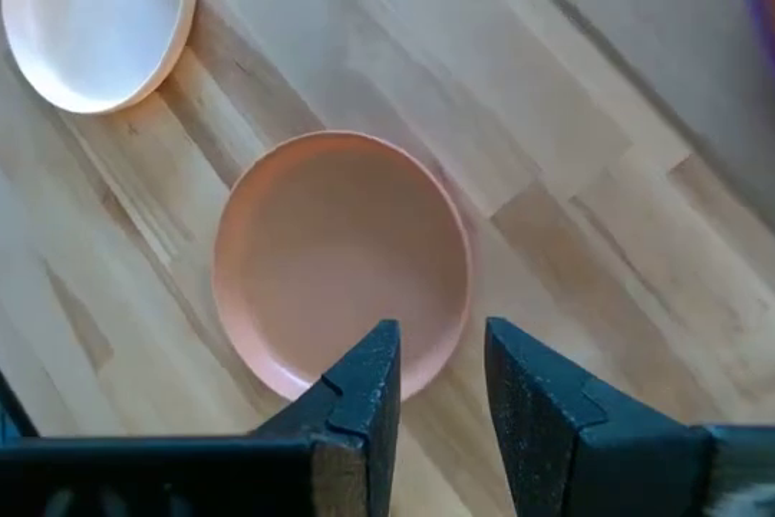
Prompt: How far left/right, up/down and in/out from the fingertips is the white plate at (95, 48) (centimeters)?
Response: left 26.0 / up 8.6 / forward 31.7

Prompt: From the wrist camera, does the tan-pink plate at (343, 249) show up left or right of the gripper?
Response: left

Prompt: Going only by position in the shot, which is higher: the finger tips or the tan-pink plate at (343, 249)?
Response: the tan-pink plate at (343, 249)

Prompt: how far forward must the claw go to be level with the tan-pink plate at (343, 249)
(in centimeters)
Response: 20.9

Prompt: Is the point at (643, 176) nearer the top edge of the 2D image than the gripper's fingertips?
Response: yes

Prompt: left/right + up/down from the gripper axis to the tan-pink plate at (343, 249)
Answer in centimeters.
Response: left 4.9 / down 5.1

